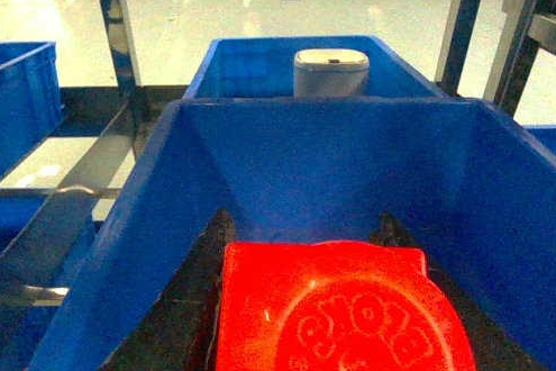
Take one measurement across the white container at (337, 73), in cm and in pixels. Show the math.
Actual span ≈ 13.3 cm
Opposite edges: (293, 73), (368, 73)
Apparent span = 368 − 293 = 75 px
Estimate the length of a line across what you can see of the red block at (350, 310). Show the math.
Actual span ≈ 3.3 cm
Opposite edges: (219, 310), (455, 310)
Apparent span = 455 − 219 = 236 px
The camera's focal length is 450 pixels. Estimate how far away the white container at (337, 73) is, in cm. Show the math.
Depth = focal length × actual span / apparent span = 450 × 13.3 / 75 = 79.8 cm
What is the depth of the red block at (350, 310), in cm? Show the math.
Depth = focal length × actual span / apparent span = 450 × 3.3 / 236 = 6.3 cm
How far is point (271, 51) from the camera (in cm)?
91.5
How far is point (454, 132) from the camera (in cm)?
50.3
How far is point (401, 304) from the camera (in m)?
0.063
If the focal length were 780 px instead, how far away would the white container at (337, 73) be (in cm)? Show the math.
Depth = focal length × actual span / apparent span = 780 × 13.3 / 75 = 138.3 cm
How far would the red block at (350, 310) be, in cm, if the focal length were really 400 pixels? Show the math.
Depth = focal length × actual span / apparent span = 400 × 3.3 / 236 = 5.6 cm
